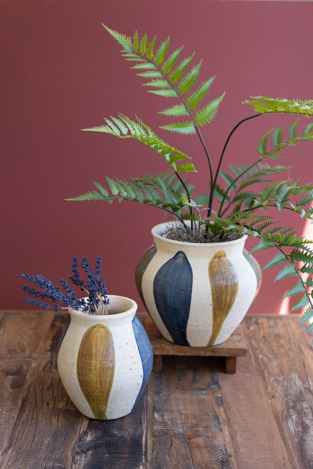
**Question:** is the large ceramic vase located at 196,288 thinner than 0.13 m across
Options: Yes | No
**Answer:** No

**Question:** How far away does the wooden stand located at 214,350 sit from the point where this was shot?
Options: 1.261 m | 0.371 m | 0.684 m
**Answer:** 1.261 m

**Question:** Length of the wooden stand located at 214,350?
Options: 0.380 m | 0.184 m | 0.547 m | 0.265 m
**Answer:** 0.184 m

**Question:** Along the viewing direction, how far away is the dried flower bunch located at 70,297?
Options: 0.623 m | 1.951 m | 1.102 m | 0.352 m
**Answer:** 1.102 m

